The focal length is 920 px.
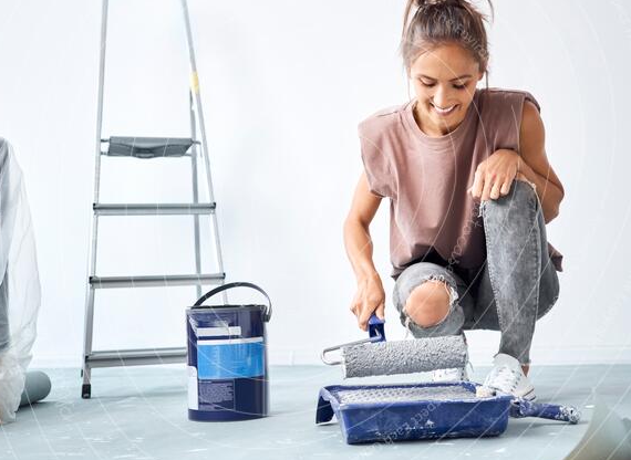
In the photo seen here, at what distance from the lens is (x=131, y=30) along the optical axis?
241cm

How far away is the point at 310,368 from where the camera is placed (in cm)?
221

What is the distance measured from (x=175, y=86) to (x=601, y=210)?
113 centimetres

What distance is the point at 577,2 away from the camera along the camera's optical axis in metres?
2.28

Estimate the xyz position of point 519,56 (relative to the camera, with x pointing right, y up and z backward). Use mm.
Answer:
(510, 433, -2288)

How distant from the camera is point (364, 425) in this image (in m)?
1.03

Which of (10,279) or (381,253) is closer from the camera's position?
(10,279)

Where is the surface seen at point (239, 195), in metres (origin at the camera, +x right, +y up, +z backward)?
(-0.20, 0.09, -2.39)

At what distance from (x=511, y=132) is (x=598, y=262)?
1.00 metres

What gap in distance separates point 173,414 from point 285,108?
114cm

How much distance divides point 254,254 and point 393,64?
61 centimetres

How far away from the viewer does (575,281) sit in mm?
2280

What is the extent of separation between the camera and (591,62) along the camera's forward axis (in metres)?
2.27

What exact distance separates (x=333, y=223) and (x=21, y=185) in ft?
3.39

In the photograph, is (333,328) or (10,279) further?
(333,328)

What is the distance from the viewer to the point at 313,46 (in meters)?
2.37

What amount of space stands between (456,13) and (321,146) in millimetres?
1087

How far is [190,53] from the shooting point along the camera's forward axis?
2235 mm

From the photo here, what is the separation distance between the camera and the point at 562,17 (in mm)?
2287

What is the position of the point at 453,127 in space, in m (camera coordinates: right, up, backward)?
(0.21, 0.16, -1.42)

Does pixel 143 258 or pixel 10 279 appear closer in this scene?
pixel 10 279
